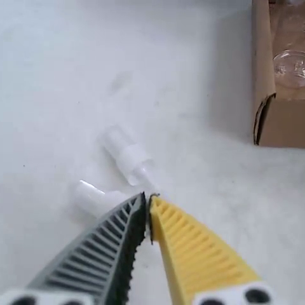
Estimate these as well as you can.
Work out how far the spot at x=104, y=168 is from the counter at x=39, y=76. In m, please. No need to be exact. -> The distance is about 0.13 m.
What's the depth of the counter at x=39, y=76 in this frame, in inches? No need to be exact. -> About 11 in.
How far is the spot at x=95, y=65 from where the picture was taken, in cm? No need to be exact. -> 27 cm, roughly.
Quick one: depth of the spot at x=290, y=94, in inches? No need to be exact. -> 8 in from the camera.
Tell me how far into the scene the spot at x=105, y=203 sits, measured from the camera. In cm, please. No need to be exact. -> Estimated at 19 cm.
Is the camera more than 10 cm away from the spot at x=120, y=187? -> yep
